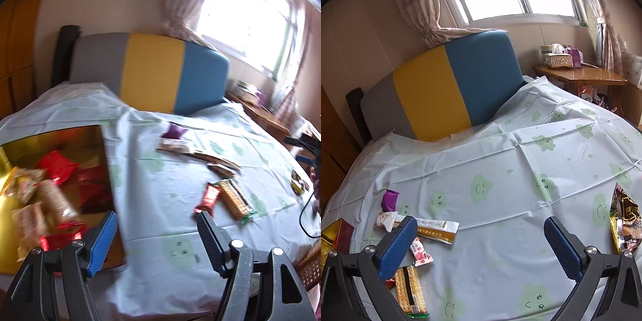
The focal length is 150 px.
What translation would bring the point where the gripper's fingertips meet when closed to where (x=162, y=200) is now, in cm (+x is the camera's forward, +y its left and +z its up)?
(12.3, -0.7, -2.4)

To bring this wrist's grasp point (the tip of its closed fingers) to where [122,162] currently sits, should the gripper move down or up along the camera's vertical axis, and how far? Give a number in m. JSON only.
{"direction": "up", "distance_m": 0.042}

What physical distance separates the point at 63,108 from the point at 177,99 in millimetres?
760

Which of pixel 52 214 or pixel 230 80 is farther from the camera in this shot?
pixel 230 80

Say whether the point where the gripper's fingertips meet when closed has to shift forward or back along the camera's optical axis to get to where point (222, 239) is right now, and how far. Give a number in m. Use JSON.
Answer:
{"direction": "back", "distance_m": 0.054}

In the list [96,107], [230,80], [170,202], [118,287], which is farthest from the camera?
[230,80]

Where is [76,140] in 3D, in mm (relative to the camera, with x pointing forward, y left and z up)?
(299, 185, 49)

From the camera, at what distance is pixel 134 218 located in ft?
0.713

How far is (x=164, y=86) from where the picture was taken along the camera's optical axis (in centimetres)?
93.5

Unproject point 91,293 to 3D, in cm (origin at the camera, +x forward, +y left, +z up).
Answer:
(11.9, 8.5, -16.3)

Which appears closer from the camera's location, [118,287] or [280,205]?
[118,287]

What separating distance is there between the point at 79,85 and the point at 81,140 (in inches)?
25.85

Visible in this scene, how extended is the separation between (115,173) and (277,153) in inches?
27.33

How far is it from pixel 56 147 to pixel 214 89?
1065 mm

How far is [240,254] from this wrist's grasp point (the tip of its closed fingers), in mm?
83

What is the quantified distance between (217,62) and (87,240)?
122.1 centimetres

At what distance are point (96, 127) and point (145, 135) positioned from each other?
0.131m

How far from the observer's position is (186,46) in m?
0.819

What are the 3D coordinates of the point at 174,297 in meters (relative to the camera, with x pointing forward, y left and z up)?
(0.135, -0.020, -0.175)

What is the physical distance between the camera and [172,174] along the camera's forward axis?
305mm

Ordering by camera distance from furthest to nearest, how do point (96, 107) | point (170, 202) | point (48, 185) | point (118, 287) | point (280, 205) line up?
point (96, 107) > point (280, 205) > point (170, 202) > point (48, 185) > point (118, 287)

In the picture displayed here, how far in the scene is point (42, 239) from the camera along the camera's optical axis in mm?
127

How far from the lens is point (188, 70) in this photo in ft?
2.946

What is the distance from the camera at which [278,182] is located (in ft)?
1.283

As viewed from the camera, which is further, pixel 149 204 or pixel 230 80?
pixel 230 80

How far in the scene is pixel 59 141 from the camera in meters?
0.282

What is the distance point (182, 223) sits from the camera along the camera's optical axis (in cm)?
22.5
